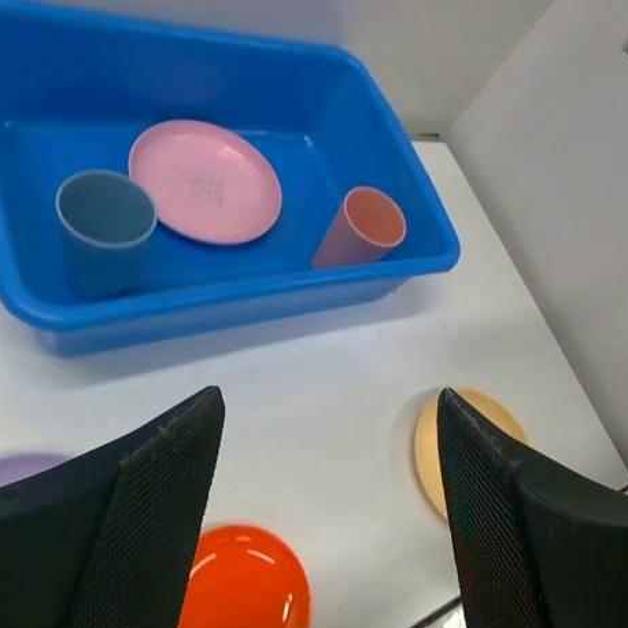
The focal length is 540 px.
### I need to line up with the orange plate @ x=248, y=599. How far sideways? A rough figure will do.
9 centimeters to the left.

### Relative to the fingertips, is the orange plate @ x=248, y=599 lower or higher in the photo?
Lower.

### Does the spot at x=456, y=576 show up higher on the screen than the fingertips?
No.

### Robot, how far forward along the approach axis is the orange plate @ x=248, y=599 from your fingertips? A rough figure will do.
5 centimeters.

